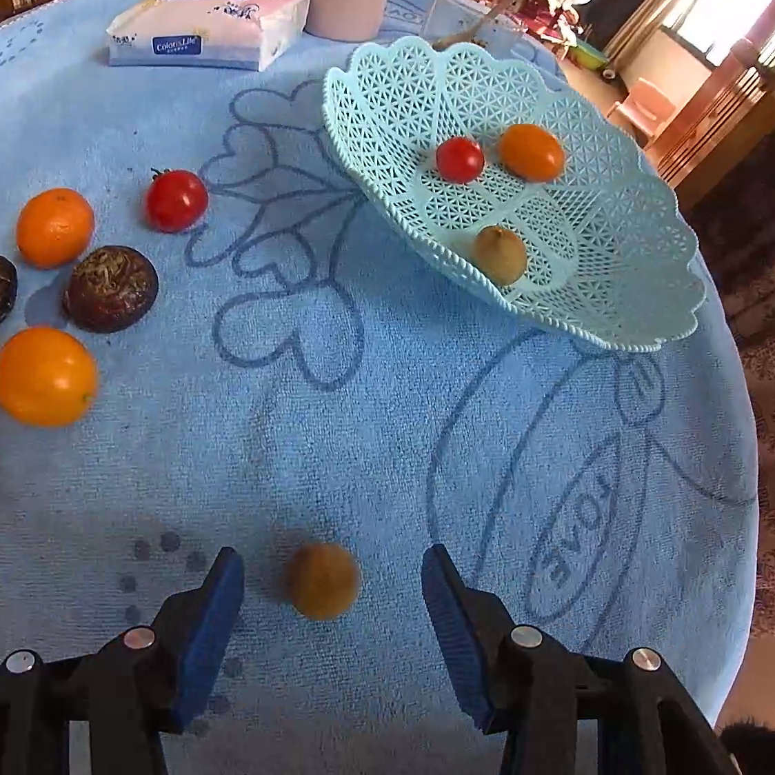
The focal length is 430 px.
Seen from the camera, is the motion right or left when the hand shifts sideways from where the small yellow-brown fruit seen at (499,251) is to where the small matte yellow-orange round fruit seen at (323,571) is?
Answer:
Left
If this photo is mirrored horizontally, which side of the small matte yellow-orange round fruit seen at (323,571) will the small yellow-brown fruit seen at (499,251) be on, left or right?
Answer:
Left
